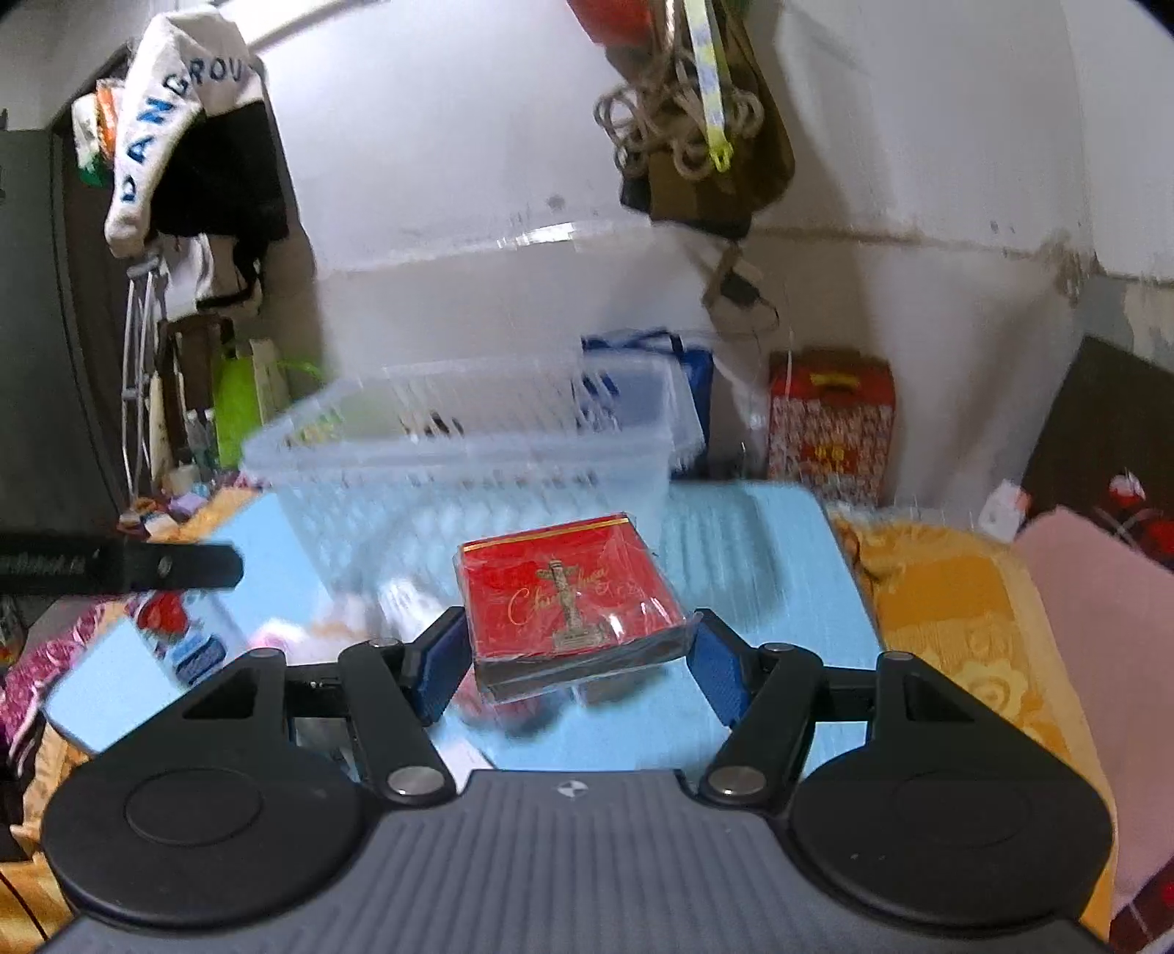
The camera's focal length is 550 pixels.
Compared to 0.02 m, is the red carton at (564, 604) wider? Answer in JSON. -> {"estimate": true}
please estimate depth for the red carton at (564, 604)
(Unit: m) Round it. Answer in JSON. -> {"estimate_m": 0.14}
